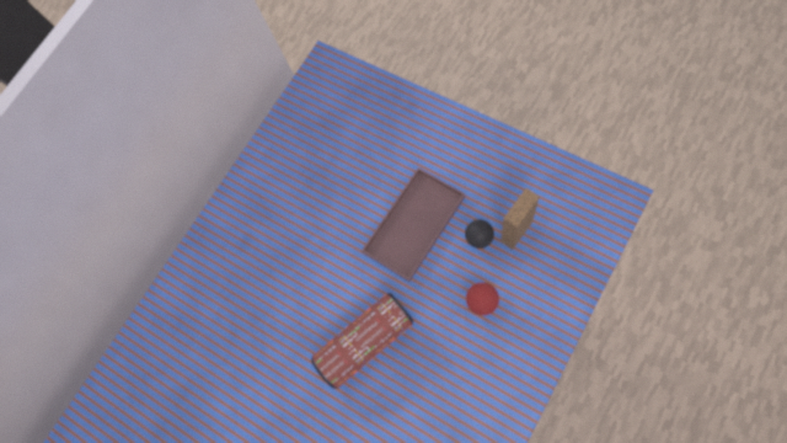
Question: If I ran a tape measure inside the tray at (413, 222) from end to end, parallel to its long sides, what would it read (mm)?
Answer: Around 139 mm.

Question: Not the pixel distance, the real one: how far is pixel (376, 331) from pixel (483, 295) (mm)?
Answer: Around 142 mm.

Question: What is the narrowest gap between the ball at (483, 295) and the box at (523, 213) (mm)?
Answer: Around 60 mm.

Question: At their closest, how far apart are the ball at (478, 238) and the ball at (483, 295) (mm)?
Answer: Around 47 mm.

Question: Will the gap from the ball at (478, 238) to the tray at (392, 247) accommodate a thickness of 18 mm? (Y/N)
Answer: Y.

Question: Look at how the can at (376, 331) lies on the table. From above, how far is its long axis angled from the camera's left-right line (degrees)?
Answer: Around 39 degrees.

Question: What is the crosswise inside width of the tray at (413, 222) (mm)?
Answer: Around 73 mm.

